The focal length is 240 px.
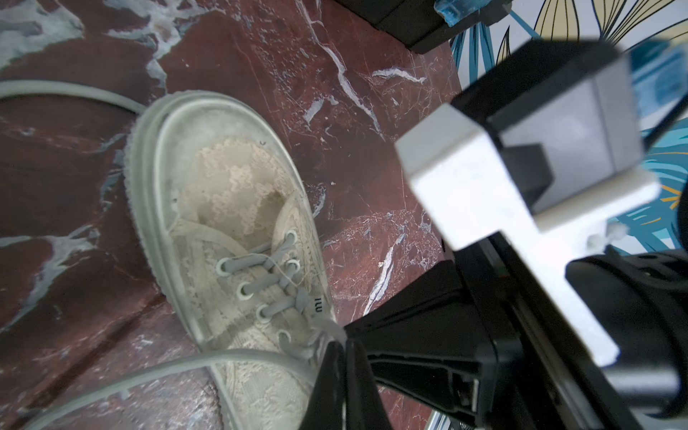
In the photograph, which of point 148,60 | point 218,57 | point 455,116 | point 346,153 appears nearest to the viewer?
point 455,116

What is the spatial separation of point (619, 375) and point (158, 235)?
187mm

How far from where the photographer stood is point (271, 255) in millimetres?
137

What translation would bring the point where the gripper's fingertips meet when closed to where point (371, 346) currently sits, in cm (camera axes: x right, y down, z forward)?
(1.3, 0.8, 1.9)

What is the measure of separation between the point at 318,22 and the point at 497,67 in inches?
9.30

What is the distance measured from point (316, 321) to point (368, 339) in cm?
3.1

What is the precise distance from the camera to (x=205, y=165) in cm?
12.3

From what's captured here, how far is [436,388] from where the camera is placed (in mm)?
123

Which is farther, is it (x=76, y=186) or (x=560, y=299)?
(x=76, y=186)

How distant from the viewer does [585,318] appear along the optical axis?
0.072 metres

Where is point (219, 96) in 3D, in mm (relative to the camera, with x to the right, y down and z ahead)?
(-66, -59, 129)

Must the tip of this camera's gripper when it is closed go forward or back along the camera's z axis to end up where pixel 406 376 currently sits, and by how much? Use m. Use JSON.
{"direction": "forward", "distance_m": 0.031}

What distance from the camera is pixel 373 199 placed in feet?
0.888

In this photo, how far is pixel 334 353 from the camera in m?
0.084

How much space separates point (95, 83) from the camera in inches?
5.24

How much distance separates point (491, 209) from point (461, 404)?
0.321 ft

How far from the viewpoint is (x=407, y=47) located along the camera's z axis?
33.9cm

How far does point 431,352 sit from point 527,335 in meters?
0.035

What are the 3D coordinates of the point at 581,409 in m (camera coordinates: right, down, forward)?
(0.072, 0.055, 0.072)

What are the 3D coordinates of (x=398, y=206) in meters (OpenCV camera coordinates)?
(0.068, -0.009, 0.298)

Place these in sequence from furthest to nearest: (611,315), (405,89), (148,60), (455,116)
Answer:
(405,89) > (148,60) > (611,315) > (455,116)

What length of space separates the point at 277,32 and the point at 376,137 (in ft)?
0.450

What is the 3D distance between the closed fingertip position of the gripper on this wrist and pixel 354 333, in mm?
31

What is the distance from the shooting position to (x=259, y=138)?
5.41 inches

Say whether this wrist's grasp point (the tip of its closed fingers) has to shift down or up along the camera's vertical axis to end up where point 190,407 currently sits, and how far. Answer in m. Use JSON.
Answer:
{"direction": "down", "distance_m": 0.061}

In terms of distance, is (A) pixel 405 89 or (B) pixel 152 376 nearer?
(B) pixel 152 376

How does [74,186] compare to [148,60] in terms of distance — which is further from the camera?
[148,60]
